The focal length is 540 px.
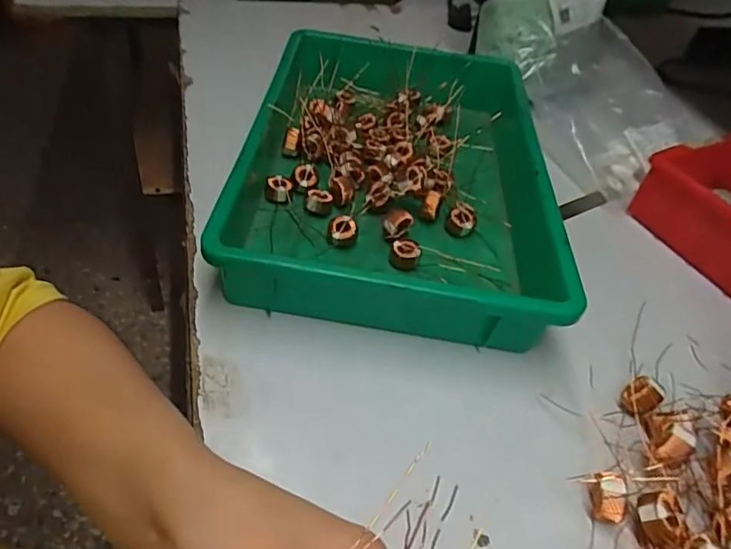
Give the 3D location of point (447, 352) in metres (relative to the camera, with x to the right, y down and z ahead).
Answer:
(0.056, 0.054, 0.381)

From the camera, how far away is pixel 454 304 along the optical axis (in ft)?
1.13

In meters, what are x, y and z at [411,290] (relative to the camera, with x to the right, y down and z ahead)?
(0.028, 0.010, 0.338)

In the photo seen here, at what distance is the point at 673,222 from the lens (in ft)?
1.61

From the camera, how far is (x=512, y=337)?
372mm

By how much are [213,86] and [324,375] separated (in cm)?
88.1

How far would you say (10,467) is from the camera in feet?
3.07

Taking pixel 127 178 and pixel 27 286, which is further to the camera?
pixel 127 178

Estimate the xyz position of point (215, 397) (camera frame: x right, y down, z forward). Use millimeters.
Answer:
(-93, 76, 327)

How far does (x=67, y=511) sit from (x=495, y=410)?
902 millimetres

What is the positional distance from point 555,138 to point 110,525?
0.51 m

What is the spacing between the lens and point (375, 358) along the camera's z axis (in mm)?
362

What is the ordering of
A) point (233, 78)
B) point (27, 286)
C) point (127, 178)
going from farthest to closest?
1. point (127, 178)
2. point (233, 78)
3. point (27, 286)

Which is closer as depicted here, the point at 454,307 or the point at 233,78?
the point at 454,307

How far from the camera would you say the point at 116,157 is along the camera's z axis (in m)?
1.44

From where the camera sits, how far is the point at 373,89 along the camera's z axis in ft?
1.94

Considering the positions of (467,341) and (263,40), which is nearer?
(467,341)

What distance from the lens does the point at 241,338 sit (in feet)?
1.19

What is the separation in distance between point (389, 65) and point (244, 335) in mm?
343

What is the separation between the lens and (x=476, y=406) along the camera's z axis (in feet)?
1.17

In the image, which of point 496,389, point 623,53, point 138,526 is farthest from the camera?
point 623,53

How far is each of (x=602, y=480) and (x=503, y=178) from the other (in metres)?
0.29

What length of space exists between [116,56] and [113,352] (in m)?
1.01
